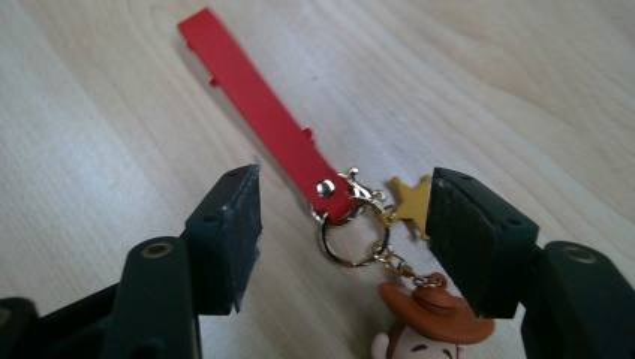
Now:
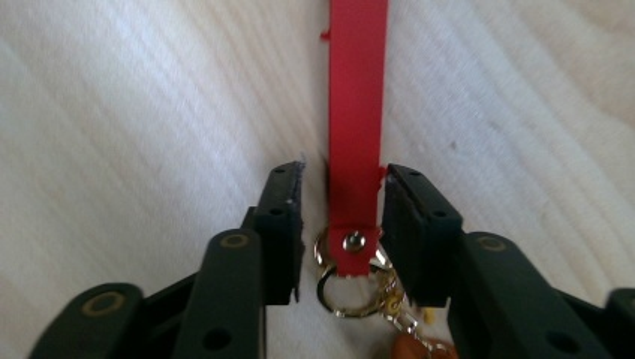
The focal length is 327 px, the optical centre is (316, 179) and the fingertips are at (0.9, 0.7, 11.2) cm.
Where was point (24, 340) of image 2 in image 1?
out of view
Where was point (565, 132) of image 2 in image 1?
[472, 101]
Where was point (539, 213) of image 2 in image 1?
[475, 161]
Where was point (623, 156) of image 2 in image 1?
[520, 116]
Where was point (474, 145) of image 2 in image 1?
[408, 113]
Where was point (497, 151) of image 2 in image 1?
[427, 116]
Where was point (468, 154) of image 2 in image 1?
[405, 119]
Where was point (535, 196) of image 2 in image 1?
[467, 148]
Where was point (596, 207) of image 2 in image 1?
[517, 155]
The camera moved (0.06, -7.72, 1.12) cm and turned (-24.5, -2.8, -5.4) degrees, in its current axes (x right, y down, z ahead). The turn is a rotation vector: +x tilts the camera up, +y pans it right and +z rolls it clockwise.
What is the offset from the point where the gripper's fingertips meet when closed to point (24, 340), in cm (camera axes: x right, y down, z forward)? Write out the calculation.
Match in image 1: out of view, so can't triangulate
Depth ≈ 13.4 cm
Right of the camera ≈ -12.1 cm
Down from the camera ≈ 6.7 cm
Offset = (right, down, depth) - fingertips = (-12.1, 6.7, 13.4) - (0.9, 0.7, 11.2) = (-13.0, 6.0, 2.2) cm
Would closing now pinch that exact spot? no
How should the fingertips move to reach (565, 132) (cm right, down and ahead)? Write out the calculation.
Match in image 1: (472, 101)
Lens distortion: small
Without the rotation = (472, 101) rotated by (24.5, 2.8, 5.4) degrees = (546, -59)
Parallax in y = -59 - 132 = -191 px
Pixels from centre = -59 - 179 = -238 px
Depth = (focal length · move down - pixels from centre · move ahead) / parallax = (327 · (-7.72) - (-238) · 1.12) / (-191) = (-2524.44 - (-266.56)) / (-191) = -2257.88 / (-191) = 11.8 cm
Right of the camera = (x - centre x) · depth / focal length = (565 - 316) · 11.8 / 327 = 9.0 cm
Down from the camera = (y - centre y) · depth / focal length = (132 - 179) · 11.8 / 327 = -1.7 cm
Offset = (right, down, depth) - fingertips = (9.0, -1.7, 11.8) - (0.9, 0.7, 11.2) = (8.1, -2.4, 0.6) cm
Would closing now pinch that exact spot? no
